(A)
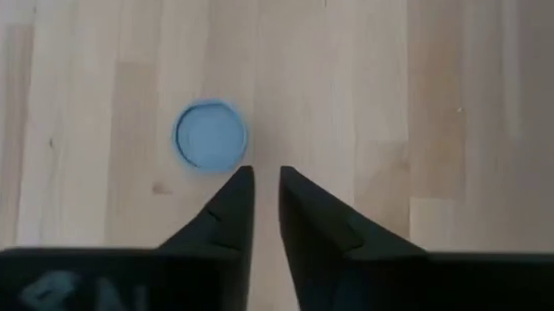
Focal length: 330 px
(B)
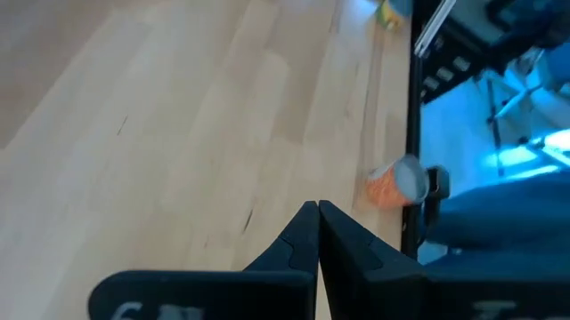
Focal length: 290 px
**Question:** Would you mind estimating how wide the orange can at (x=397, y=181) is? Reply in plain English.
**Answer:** Measured across, the orange can at (x=397, y=181) comes to 8.7 centimetres.

